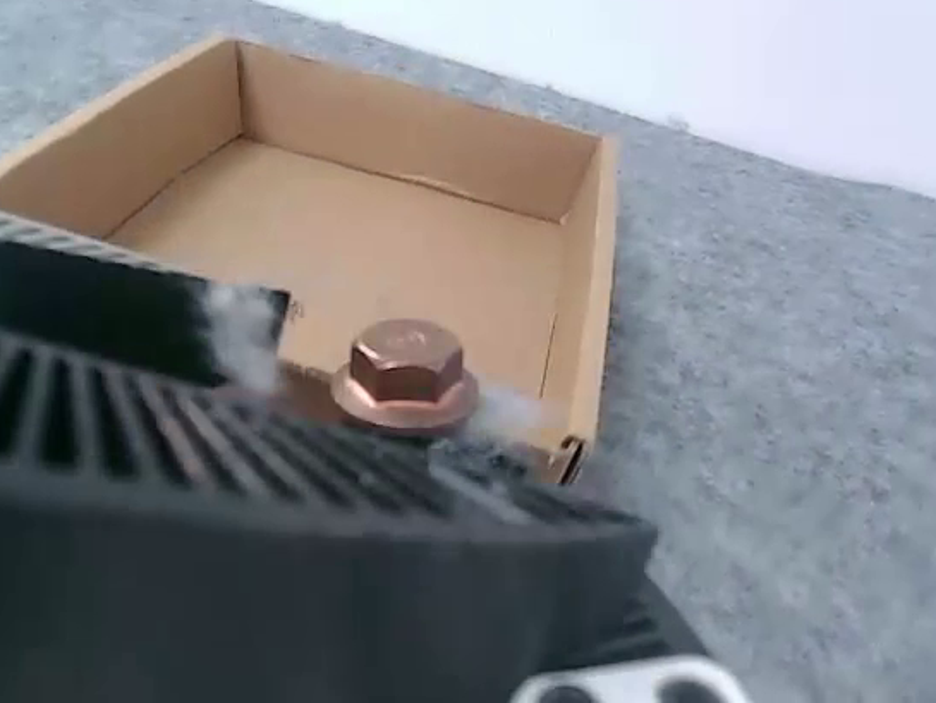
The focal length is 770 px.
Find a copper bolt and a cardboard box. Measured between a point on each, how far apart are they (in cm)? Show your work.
Copper bolt: at (406, 384), depth: about 15.7 cm
Cardboard box: at (380, 196), depth: about 29.6 cm
Gap in the image plane: about 5.8 cm
Depth gap = 29.6 - 15.7 = 13.9 cm
Total distance = sqrt(gap in the image plane^2 + depth gap^2) = sqrt(5.8^2 + 13.9^2) = 15.1 cm
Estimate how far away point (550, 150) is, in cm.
29.3
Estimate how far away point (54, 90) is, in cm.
31.9
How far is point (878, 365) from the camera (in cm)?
27.0
